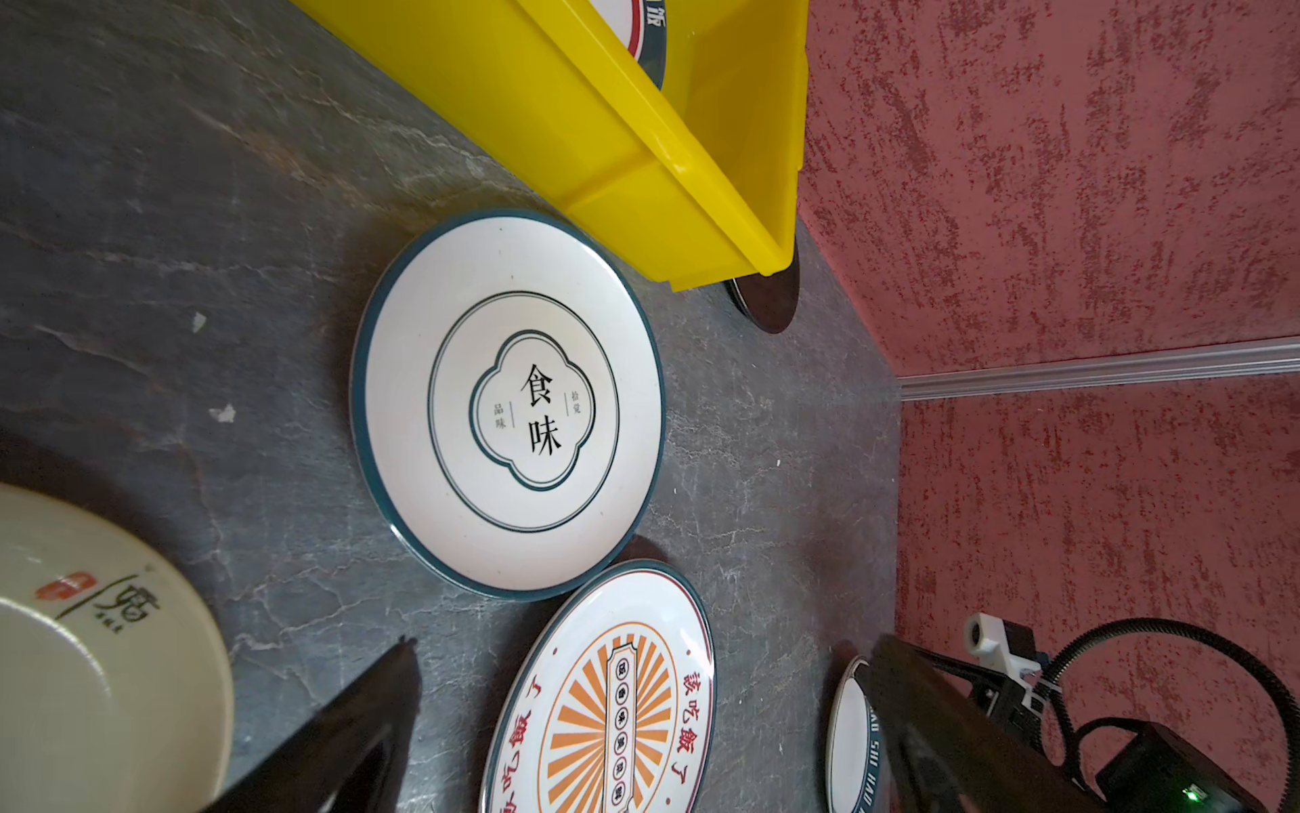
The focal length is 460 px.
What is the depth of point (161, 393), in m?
0.144
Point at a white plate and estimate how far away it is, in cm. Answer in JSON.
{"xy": [508, 382], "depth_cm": 23.0}
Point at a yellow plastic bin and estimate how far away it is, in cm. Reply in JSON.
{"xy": [670, 171], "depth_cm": 20.8}
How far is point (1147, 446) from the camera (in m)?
0.676
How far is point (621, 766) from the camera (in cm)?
27.0
